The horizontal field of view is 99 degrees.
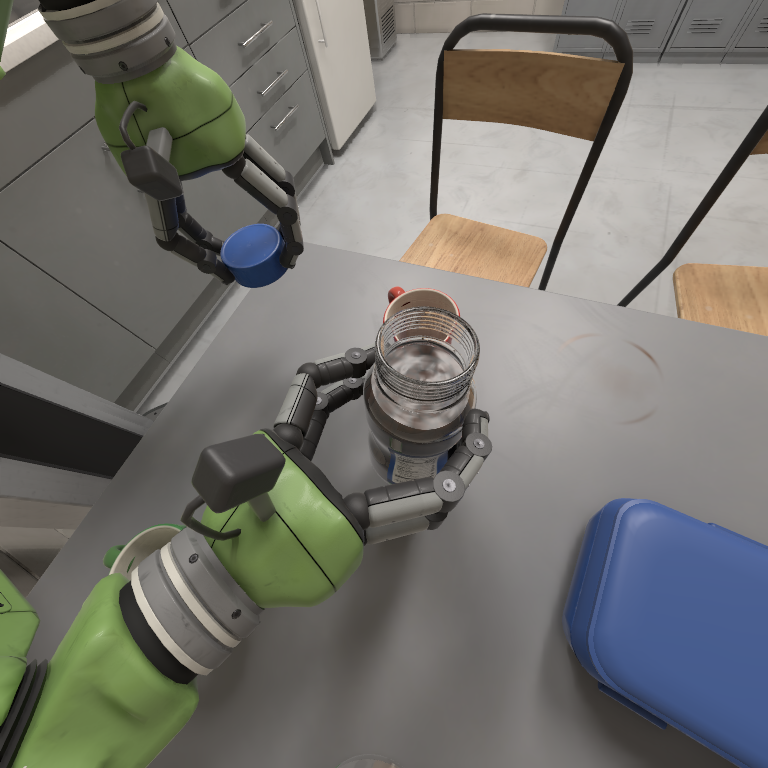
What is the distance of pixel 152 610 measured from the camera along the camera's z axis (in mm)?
129

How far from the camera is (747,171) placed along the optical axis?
1453mm

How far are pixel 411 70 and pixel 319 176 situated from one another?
4.090 ft

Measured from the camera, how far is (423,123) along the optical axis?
1.993 meters

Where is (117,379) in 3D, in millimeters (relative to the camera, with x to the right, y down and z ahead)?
(-965, -16, 1174)

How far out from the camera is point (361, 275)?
1.654ft

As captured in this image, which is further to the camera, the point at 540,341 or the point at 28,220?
the point at 28,220

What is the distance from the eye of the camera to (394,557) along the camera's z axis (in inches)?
12.86

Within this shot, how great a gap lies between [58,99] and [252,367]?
3.401ft

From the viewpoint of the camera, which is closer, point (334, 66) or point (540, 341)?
point (540, 341)

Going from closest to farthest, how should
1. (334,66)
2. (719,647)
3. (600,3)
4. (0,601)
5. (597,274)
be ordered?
(0,601) → (719,647) → (597,274) → (334,66) → (600,3)

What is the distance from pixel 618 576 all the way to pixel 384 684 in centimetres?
21.6

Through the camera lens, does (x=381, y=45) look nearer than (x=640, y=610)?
No

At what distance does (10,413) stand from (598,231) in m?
1.953

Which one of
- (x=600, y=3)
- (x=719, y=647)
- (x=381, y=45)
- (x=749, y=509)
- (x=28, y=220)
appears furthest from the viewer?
(x=381, y=45)

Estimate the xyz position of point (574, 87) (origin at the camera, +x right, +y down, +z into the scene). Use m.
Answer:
(0.362, -0.563, 0.616)

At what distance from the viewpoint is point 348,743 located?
27.1cm

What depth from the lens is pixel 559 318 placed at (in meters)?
0.421

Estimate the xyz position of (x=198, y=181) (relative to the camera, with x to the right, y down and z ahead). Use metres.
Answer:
(-0.702, -0.766, 1.227)

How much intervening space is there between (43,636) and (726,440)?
73.7cm

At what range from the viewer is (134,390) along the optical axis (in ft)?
4.295

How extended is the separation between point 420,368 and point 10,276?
121.5 cm

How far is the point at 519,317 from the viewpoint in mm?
430
